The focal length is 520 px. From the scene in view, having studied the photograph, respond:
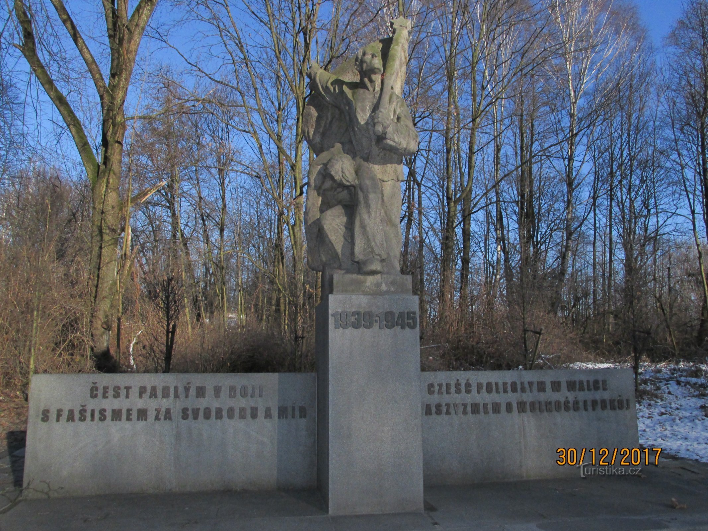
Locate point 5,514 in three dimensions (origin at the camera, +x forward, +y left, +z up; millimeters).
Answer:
(4523, 3012, -2154)

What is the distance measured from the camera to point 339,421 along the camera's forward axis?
4.61m

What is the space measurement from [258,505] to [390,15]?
55.8 feet

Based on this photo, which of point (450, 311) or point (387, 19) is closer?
point (450, 311)

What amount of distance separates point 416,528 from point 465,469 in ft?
5.87

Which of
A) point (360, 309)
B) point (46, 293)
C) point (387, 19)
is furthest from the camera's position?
point (387, 19)

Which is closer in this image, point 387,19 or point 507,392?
point 507,392

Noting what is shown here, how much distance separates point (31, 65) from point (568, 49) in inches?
777

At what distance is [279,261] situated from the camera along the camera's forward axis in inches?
613

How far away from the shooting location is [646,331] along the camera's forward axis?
1138 centimetres

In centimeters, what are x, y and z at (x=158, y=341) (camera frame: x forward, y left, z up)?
(1077, 402, -157)

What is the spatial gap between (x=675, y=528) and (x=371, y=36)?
14.8m

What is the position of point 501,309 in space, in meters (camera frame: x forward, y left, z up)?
(14.16, -3.98, -1.19)

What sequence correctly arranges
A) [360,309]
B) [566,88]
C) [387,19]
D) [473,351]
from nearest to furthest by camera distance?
[360,309] < [473,351] < [387,19] < [566,88]

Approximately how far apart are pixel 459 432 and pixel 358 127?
350 centimetres

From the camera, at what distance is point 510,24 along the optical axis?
55.3ft

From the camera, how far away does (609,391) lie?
20.5ft

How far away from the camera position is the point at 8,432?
8.30 metres

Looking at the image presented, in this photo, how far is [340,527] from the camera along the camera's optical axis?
13.8 ft

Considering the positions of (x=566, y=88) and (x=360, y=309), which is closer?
(x=360, y=309)

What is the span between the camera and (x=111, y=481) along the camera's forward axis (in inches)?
206

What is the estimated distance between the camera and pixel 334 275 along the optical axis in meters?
4.95

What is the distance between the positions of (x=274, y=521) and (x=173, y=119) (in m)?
11.7
